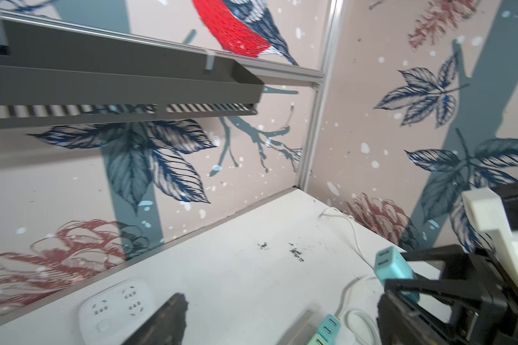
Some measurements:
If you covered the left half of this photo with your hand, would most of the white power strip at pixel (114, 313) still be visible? No.
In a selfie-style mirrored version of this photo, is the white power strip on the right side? Yes.
